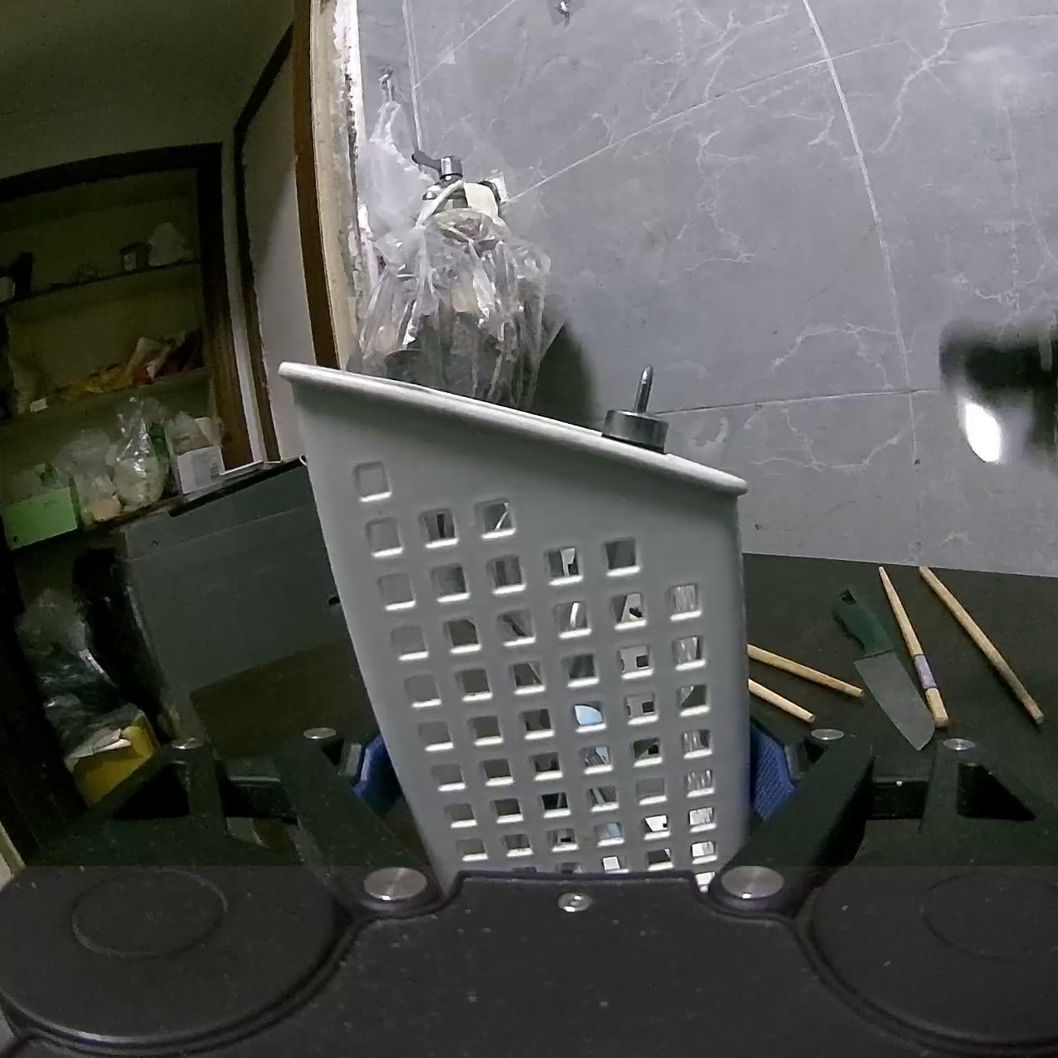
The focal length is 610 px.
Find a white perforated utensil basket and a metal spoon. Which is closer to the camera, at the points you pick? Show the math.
White perforated utensil basket: pixel (543, 592), depth ~ 9.7 cm
Metal spoon: pixel (1004, 391), depth ~ 35.8 cm
Comparison: 9.7 < 35.8
Closer to the camera: white perforated utensil basket
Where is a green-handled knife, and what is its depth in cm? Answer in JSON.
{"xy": [882, 670], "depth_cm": 29.5}
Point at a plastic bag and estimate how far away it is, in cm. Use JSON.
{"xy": [456, 303], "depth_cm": 51.7}
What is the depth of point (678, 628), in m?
0.10
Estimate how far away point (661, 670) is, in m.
0.10
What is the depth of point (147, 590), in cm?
86.7
